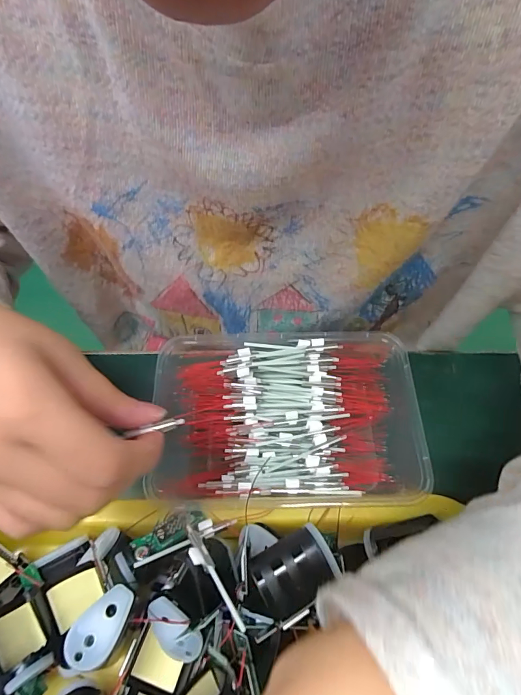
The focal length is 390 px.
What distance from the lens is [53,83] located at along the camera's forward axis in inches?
7.12

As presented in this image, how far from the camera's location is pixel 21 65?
17.4cm

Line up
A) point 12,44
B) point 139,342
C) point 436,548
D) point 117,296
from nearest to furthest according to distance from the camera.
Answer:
point 436,548 → point 12,44 → point 117,296 → point 139,342

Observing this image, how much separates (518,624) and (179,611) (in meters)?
0.158

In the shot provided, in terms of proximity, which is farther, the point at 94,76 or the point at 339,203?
the point at 339,203

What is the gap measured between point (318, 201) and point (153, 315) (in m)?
0.178

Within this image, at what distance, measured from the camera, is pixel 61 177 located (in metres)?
0.212

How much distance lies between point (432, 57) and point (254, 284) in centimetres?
14.9

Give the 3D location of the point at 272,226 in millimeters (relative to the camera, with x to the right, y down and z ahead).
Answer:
(7, -71, 228)

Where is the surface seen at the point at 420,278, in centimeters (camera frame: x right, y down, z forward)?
(11.6, -5.0, 28.3)

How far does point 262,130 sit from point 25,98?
111 millimetres

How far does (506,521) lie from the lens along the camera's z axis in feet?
0.477

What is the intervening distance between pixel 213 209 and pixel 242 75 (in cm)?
7.0

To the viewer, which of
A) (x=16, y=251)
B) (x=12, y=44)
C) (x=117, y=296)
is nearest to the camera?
(x=12, y=44)

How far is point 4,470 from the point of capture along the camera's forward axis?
13.5 centimetres

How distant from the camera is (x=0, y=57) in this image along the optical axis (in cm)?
17.1

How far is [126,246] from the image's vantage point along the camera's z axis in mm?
239

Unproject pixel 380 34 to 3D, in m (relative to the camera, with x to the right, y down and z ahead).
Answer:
(0.047, -0.122, 0.152)

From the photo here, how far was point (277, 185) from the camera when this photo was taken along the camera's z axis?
19.5 cm

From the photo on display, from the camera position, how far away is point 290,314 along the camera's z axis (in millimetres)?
286

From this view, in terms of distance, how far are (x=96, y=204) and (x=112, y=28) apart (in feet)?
0.280

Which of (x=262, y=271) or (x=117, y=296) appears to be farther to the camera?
(x=117, y=296)

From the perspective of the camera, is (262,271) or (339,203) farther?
(262,271)
